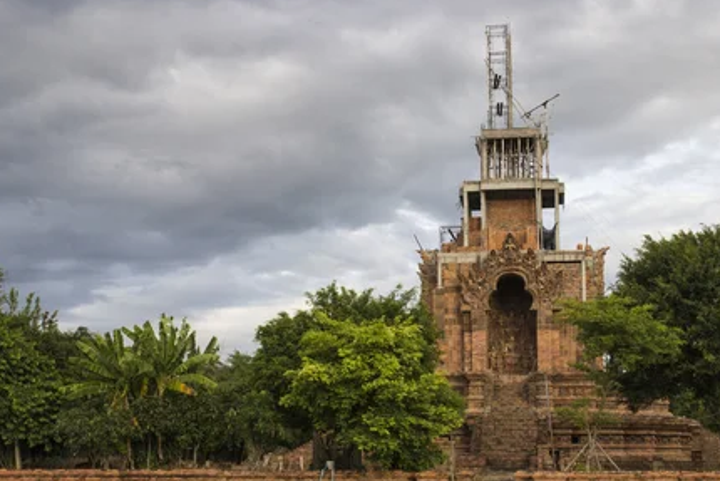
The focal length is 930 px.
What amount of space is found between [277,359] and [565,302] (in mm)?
11201

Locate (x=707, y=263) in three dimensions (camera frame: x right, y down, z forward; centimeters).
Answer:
(1298, 88, 3503)

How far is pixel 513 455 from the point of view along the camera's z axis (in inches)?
1623

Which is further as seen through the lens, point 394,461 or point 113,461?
point 113,461

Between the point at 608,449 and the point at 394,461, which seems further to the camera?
the point at 608,449

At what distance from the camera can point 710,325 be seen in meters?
33.7

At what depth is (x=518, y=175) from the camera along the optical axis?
189 ft

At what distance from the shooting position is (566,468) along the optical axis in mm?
33087

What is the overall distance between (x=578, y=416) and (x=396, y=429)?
25.1ft

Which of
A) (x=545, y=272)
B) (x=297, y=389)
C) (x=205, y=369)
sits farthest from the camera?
(x=205, y=369)

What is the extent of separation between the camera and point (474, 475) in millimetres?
32602

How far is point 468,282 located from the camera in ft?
165

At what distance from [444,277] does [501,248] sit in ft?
11.7

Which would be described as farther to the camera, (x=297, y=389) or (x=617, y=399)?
(x=617, y=399)

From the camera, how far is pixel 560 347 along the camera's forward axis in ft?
162

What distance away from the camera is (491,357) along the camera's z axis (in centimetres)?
5092

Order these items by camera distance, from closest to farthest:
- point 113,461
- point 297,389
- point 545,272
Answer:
point 297,389 → point 113,461 → point 545,272

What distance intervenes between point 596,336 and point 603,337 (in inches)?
32.0

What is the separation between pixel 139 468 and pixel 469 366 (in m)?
19.8

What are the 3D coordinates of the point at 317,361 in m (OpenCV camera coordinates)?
(-1.51, 4.26, 32.78)

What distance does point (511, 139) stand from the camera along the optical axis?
57.7 m

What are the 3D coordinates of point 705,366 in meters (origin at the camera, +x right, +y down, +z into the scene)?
(12.81, 4.66, 34.60)

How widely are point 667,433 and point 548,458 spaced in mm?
7899
